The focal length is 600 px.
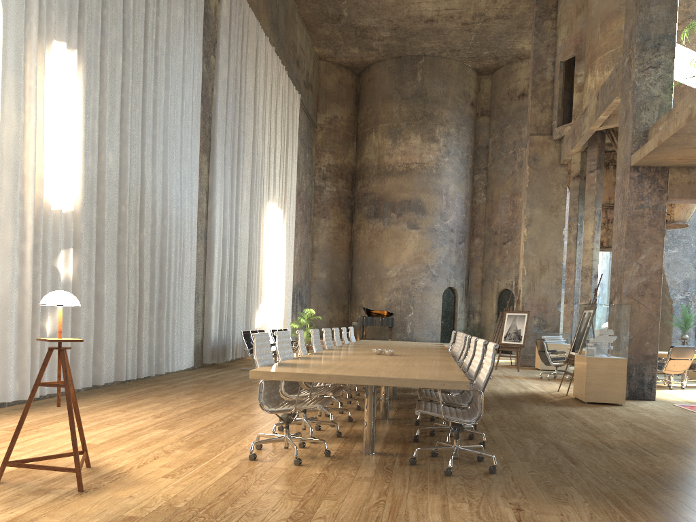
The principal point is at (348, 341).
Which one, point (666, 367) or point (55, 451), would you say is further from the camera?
point (666, 367)

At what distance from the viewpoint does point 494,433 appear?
6375 mm

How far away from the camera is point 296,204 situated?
21233 millimetres

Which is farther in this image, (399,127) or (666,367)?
(399,127)

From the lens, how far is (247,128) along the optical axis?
14779mm

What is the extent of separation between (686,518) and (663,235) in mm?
7366

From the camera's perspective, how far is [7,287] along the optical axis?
661cm

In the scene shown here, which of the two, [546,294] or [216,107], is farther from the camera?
[546,294]

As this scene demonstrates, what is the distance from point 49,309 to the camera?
7.40m

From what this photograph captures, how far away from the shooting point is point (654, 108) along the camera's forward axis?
9758mm

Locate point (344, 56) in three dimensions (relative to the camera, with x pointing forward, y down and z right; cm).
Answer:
(2367, -1132, -15)

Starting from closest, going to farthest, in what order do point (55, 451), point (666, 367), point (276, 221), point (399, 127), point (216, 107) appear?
point (55, 451)
point (666, 367)
point (216, 107)
point (276, 221)
point (399, 127)

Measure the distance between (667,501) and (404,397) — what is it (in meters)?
5.24

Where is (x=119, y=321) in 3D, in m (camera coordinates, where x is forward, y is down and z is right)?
(9.04, -0.31, -3.46)

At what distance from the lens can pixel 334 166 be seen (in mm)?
24662

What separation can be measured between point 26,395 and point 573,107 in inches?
586

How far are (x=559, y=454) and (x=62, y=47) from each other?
7427mm

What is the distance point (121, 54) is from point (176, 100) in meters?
2.01

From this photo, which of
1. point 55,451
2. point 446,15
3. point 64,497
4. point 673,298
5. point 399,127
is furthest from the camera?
point 399,127

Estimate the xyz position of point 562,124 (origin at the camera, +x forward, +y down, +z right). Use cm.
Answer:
(1767, -644, 634)

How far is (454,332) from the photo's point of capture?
35.6 ft

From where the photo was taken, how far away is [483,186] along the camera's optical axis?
25109 millimetres

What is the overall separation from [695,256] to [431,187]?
10501mm
